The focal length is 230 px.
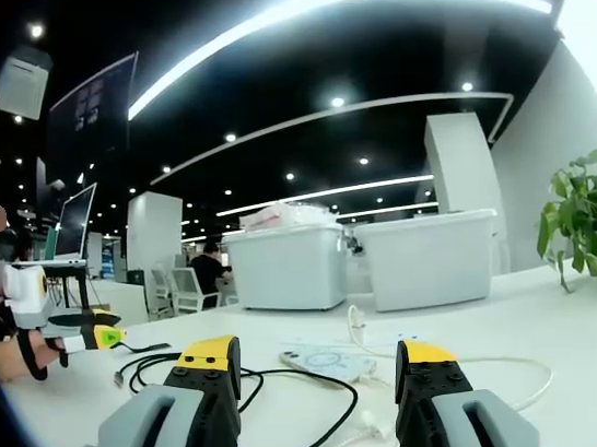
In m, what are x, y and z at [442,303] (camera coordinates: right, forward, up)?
(0.381, 0.506, -0.215)

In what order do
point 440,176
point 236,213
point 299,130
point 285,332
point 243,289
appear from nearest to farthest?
point 285,332, point 243,289, point 440,176, point 299,130, point 236,213

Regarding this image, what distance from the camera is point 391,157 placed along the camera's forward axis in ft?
14.034

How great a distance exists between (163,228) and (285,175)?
300.1 cm

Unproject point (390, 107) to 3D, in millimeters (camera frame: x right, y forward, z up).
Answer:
(1311, 2898, 1726)

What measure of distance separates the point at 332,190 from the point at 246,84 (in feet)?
11.052

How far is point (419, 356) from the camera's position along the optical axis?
0.075 meters

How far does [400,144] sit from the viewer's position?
12.473ft

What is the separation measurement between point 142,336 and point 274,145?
3.847 m

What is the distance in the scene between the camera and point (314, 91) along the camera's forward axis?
263.2 cm

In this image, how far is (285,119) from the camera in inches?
125.43

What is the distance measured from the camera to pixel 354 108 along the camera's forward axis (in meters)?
2.629

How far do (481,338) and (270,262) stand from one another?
2.098 feet

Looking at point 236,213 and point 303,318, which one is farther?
point 236,213

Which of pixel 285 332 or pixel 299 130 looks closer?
pixel 285 332

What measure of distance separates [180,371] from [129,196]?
5989mm

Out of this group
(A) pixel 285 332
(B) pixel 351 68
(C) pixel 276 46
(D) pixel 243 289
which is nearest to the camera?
(A) pixel 285 332

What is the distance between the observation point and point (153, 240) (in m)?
4.254

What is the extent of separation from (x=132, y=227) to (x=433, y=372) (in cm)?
560.3

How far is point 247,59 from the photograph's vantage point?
2059 mm

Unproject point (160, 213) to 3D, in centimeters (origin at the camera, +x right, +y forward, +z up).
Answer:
(-312.3, 453.2, 23.9)

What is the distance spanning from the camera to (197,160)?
3.745 metres
